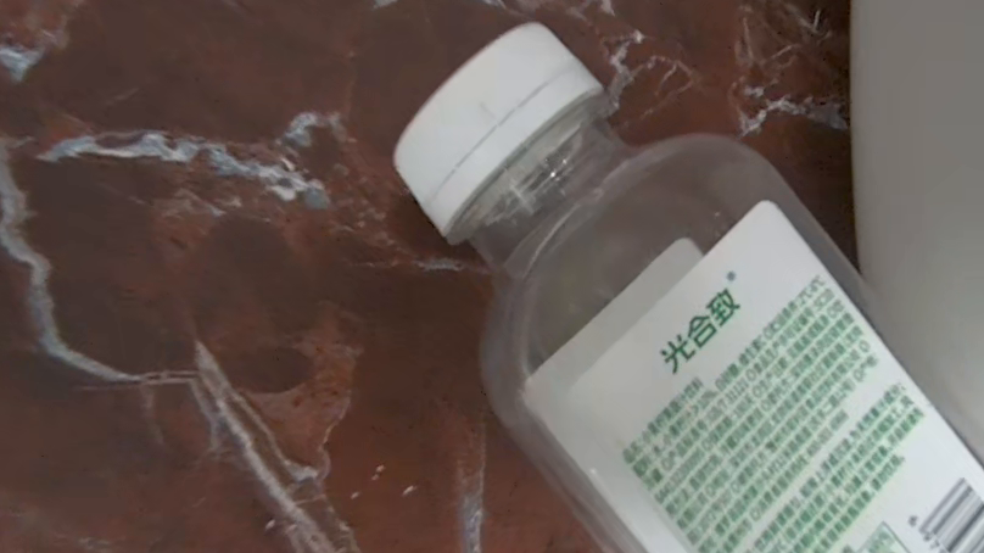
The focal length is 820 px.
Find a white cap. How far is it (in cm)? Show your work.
Pixel: (514, 90)
Endpoints: (412, 190), (565, 48)
Apparent size = sqrt((565 - 412)**2 + (190 - 48)**2) = 209 px
Real size ~ 3.6 cm
Depth = focal length * real size / apparent size = 820 * 3.6 / 209 = 14.1 cm
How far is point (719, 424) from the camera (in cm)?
14.2
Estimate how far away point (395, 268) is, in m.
0.17
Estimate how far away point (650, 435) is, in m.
0.14
